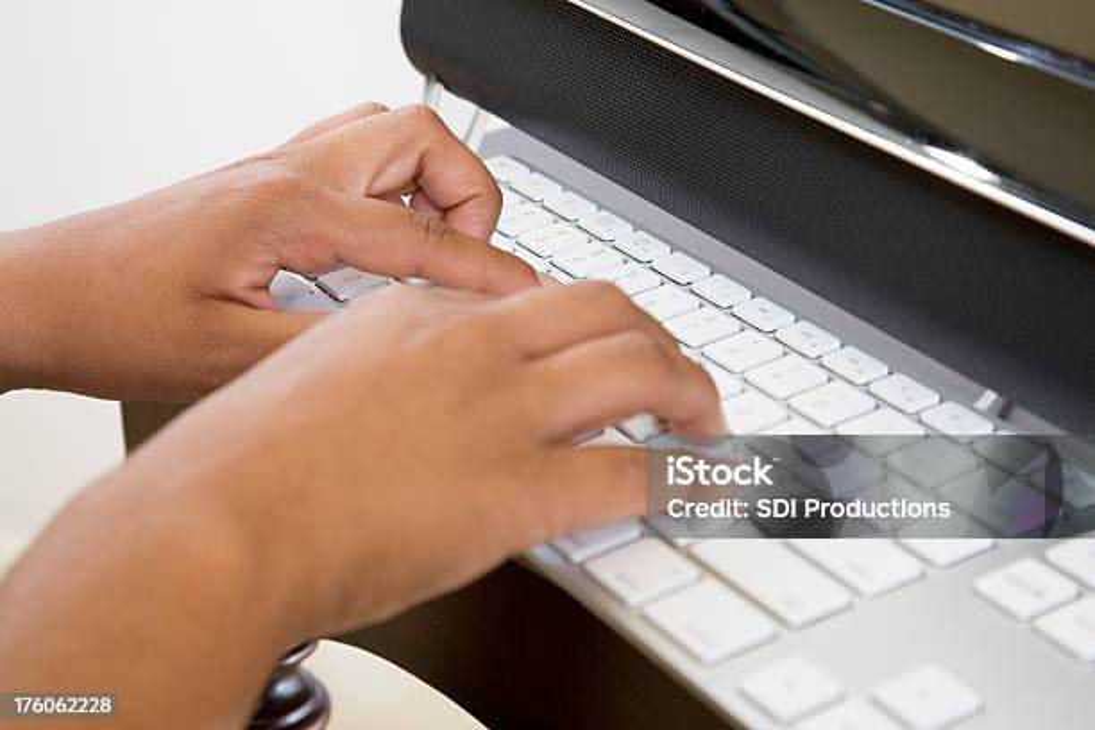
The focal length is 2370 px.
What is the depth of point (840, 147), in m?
0.625
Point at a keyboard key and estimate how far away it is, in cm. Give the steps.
Location: (775, 578)
Edges: (698, 544), (843, 609)
Apparent size = sqrt((843 - 698)^2 + (609 - 544)^2) = 159 px
Actual size ≈ 3.5 cm
Depth = focal length * actual size / apparent size = 2370 * 3.5 / 159 = 52.2 cm
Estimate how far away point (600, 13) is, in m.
0.674
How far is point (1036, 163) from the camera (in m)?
0.575
